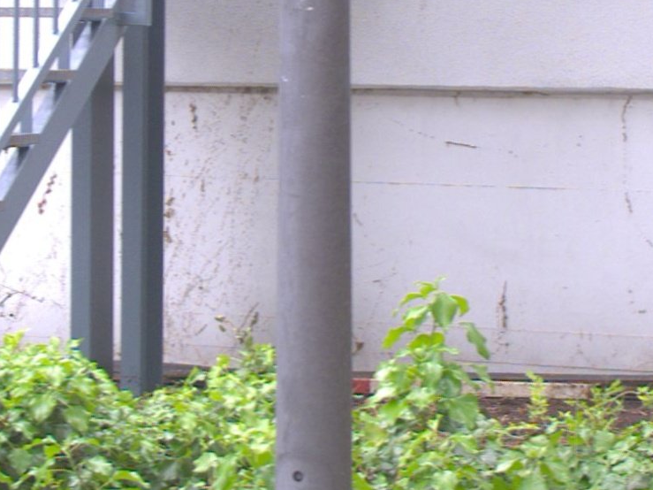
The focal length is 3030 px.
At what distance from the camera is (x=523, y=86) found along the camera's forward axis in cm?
1074

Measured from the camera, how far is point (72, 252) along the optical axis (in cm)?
1148

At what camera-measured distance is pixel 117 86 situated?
10.4 meters

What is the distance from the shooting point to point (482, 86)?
10.8 meters

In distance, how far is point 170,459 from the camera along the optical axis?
722 cm

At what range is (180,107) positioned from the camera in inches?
413

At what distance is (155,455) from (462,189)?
3.78 m

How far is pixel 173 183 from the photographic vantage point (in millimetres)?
10536

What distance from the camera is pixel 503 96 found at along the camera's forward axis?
1078 centimetres

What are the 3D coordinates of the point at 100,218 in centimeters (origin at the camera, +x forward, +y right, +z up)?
(1049, -79, 9)

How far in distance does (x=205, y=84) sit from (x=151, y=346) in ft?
3.91

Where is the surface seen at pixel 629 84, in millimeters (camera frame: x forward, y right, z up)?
(10527, 1050, 552)

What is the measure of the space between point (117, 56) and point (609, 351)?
2.27 m

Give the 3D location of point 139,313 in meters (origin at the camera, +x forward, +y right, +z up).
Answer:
(11.19, -0.69, -0.25)

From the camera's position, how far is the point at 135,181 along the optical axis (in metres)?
11.2
